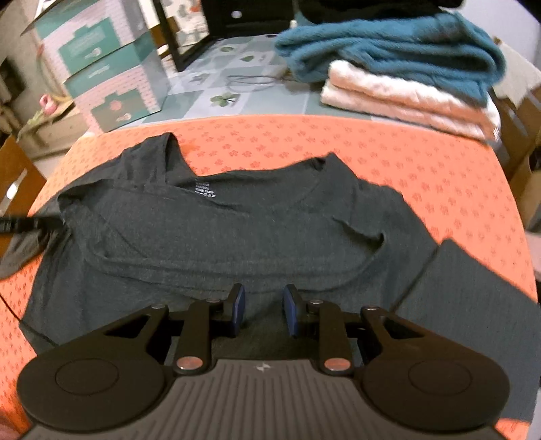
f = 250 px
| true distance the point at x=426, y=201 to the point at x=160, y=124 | 16.2 in |
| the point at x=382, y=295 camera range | 6.9 in |
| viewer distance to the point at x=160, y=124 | 14.9 in |
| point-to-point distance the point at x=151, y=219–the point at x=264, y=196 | 4.9 in |
